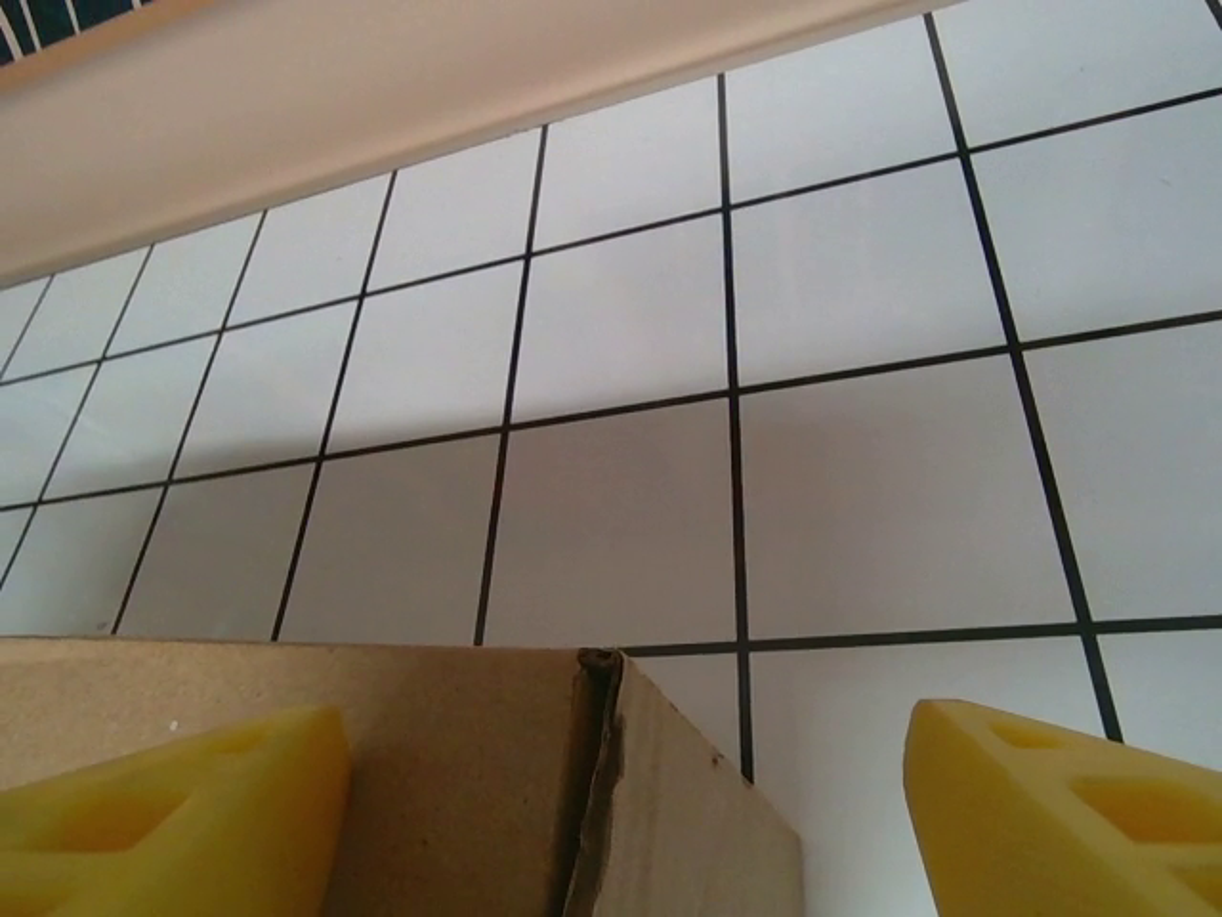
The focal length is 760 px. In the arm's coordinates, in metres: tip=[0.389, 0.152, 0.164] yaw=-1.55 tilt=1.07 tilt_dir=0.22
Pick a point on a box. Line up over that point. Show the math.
Box: pixel (531, 782)
Spot straight below the gripper: (627, 745)
Gap right in the image ≈ -0.009 m
Gap up in the image ≈ -0.006 m
Image right, in the arm's axes = (cos(yaw), sin(yaw)) = (cos(-1.55), sin(-1.55)) = (0.021, -1.000)
Image up, in the arm's axes = (-sin(yaw), cos(yaw)) = (1.000, 0.021)
Move = gap right × image right + gap up × image up = -0.009 × (0.021, -1.000) + (-0.006) × (1.000, 0.021) = (-0.006, 0.009) m
Goal = tip + move = (0.389, 0.152) + (-0.006, 0.009) = (0.383, 0.161) m
Length of the move = √((-0.006)² + 0.009²) = 0.011 m
Lined up before moving (within 0.02 m)? 0.011 < 0.02, so yes
